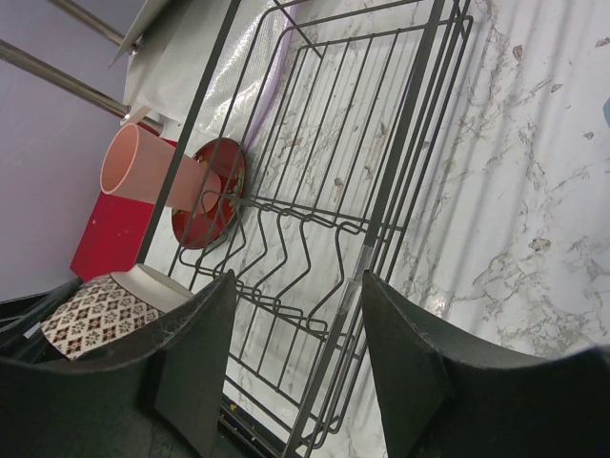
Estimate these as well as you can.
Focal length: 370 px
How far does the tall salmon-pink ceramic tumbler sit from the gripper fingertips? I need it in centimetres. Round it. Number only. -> 32
